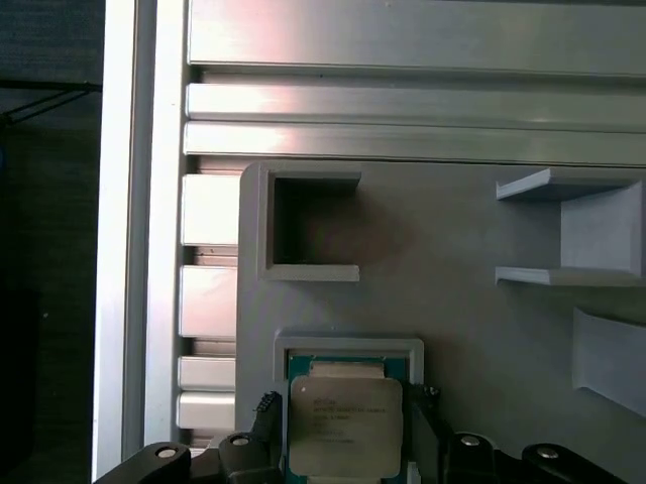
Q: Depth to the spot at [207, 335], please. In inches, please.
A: The range from the camera to the spot at [207, 335] is 6.9 in.
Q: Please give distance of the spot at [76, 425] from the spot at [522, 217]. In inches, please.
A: Taking depth into account, the spot at [76, 425] and the spot at [522, 217] are 46.9 in apart.
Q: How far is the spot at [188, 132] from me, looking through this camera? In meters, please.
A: Looking through the camera, the spot at [188, 132] is about 0.176 m away.
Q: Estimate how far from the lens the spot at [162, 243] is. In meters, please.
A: The camera is separated from the spot at [162, 243] by 0.175 m.
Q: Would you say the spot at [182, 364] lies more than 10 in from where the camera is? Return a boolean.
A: false
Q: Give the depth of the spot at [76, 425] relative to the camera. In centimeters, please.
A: The spot at [76, 425] is at a depth of 100.6 cm.
